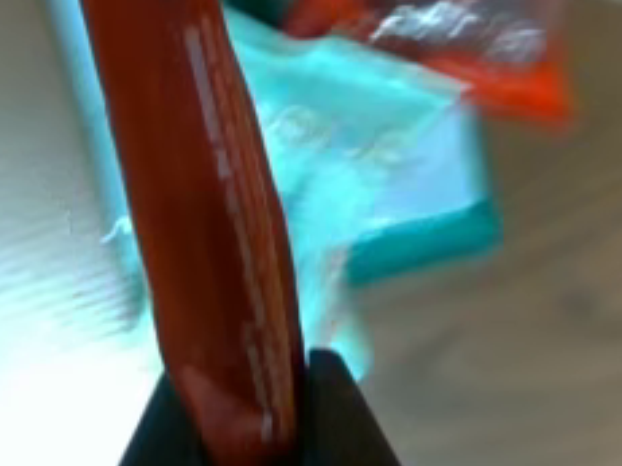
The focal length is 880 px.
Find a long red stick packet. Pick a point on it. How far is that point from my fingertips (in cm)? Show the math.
Where the fingertips would meet: pixel (235, 432), depth ≈ 9.5 cm
Long red stick packet: pixel (195, 165), depth ≈ 7.6 cm
Ahead = object depth - fingertip depth = 7.6 - 9.5 = -1.9 cm
Right of the fingertips ≈ -0.3 cm
Down from the fingertips ≈ -3.0 cm
Total distance = sqrt(ahead^2 + right^2 + down^2) = sqrt((-1.9)^2 + (-0.3)^2 + (-3.0)^2) = 3.6 cm
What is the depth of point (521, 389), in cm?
36.3
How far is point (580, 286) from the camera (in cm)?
35.8
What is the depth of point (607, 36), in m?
0.336
